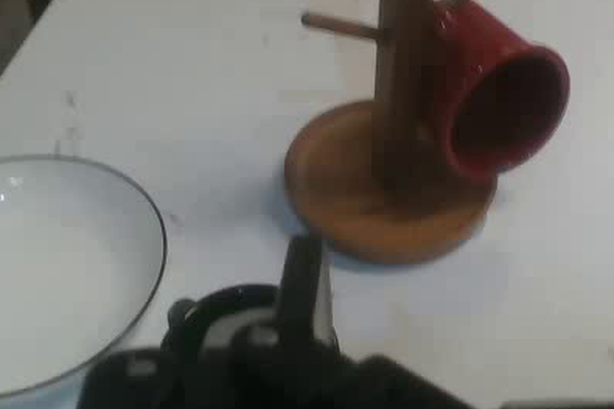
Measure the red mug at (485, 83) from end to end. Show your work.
Physical size ≈ 8.9 cm
Edges: (443, 153), (515, 34)
Apparent size = √((515 − 443)² + (153 − 34)²) = 139 px
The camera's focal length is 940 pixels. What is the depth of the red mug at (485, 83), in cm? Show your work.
Depth = focal length × physical size ÷ apparent size = 940 × 8.9 ÷ 139 = 60.2 cm
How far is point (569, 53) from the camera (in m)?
0.799
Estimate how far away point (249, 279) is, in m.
0.601
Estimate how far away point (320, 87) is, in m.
0.745
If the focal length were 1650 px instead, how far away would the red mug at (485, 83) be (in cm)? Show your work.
Depth = focal length × physical size ÷ apparent size = 1650 × 8.9 ÷ 139 = 105.6 cm
